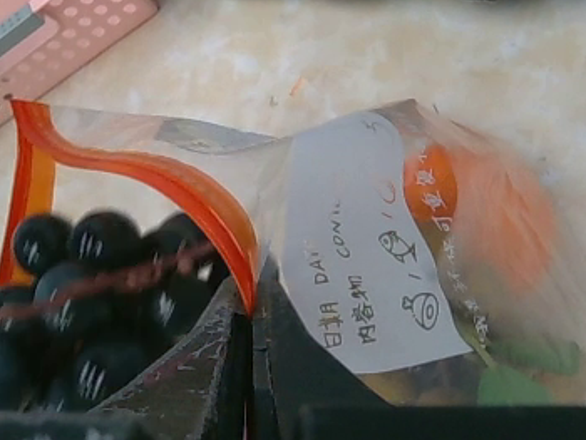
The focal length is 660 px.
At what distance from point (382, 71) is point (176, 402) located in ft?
1.145

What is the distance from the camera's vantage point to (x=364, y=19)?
41.6 cm

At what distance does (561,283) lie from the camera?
1.074ft

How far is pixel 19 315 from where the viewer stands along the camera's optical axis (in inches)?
6.04

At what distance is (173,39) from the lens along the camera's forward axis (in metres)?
0.471

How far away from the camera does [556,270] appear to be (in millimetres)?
330

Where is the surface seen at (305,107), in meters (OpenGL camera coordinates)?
(0.008, 0.071, -0.417)

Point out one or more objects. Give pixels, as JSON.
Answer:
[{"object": "bag", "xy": [406, 233]}, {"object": "orange fruit", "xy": [498, 208]}]

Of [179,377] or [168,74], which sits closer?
[179,377]

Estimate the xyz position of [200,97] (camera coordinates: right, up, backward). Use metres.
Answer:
(-0.064, 0.084, -0.450)

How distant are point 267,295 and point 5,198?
42.5 cm

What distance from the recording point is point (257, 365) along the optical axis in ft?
0.316

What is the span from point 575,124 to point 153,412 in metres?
0.331

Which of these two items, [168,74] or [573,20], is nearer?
[573,20]

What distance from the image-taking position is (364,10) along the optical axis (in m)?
0.418

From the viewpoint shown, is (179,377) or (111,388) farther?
(111,388)

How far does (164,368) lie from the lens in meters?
0.094
